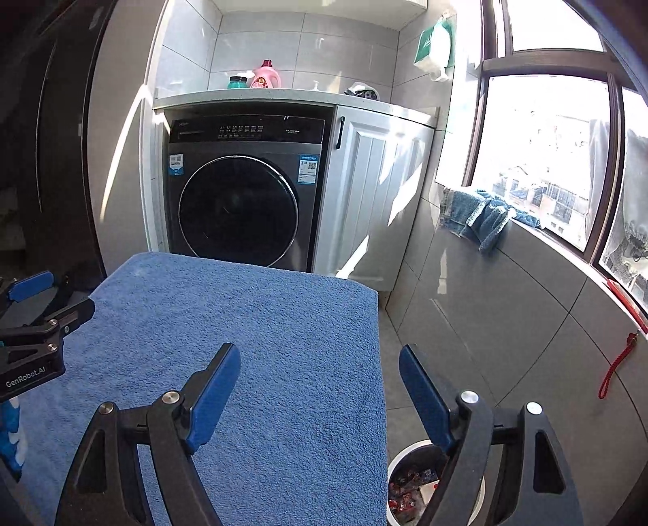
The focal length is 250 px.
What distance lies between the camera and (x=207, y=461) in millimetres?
196

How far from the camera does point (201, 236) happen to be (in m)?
0.907

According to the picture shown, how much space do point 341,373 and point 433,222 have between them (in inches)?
29.55

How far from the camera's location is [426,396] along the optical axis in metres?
0.081

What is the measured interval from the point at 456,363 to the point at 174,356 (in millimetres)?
749

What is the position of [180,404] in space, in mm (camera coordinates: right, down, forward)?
(-47, 41, 67)

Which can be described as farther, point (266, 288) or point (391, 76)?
point (391, 76)

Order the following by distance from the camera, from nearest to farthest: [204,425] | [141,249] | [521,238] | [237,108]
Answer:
[204,425], [521,238], [237,108], [141,249]

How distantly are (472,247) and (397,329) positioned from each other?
1.929 feet

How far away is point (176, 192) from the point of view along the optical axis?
814 mm

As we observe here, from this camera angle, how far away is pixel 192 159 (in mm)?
749

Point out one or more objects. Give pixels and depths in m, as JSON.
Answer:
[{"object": "round white trash bin", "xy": [409, 486], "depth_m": 0.427}]

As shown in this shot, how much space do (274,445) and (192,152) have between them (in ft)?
3.044

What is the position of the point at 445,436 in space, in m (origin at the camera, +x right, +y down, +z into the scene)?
(0.040, 0.049, 0.061)

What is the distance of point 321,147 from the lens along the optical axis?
0.796 meters

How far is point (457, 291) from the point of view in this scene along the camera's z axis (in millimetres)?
708

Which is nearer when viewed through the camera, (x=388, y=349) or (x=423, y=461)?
(x=423, y=461)

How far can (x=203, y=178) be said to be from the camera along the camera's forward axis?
0.782 meters
